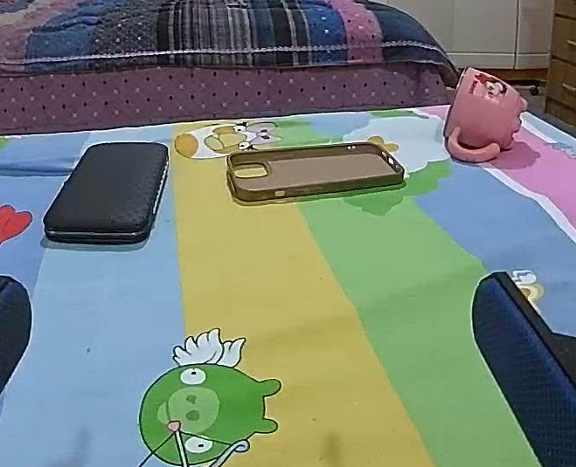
(1) depth from camera for the spot at pixel (x=288, y=9)
I need it in cm. Round it. Don't use digits.
Solution: one hundred twenty-four centimetres
(2) How much farther from the viewer is the spot at pixel (x=381, y=40) than the spot at pixel (x=468, y=99) in cm? Round it. Don't use digits.
Solution: seventy centimetres
(3) farther from camera: the spot at pixel (x=397, y=15) than the spot at pixel (x=542, y=30)? (yes/no)
Solution: no
(4) Work out how far the spot at pixel (x=234, y=240) is from the camera's viewpoint. I need it in cm. Round it. Don't use digits.
Solution: thirty-eight centimetres
(5) how far between the spot at pixel (x=310, y=25) and the spot at pixel (x=381, y=40)
I need it in cm. Round it. Don't use digits.
Solution: seventeen centimetres
(6) The spot at pixel (x=397, y=15) to the spot at pixel (x=234, y=240), how far in cm? Round it. Don't use digits.
Solution: one hundred fifteen centimetres
